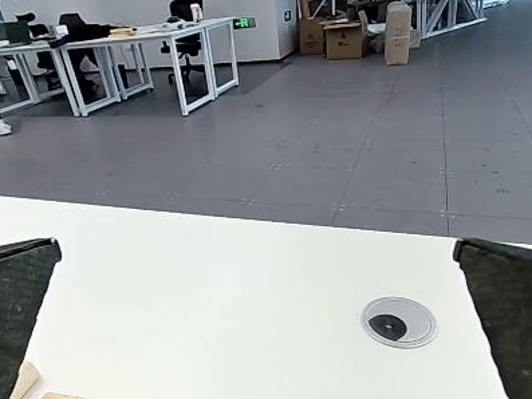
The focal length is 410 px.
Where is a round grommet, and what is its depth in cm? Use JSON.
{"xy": [398, 323], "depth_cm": 33.2}
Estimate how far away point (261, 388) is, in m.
0.296
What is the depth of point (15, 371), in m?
0.083
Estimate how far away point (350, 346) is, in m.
0.316
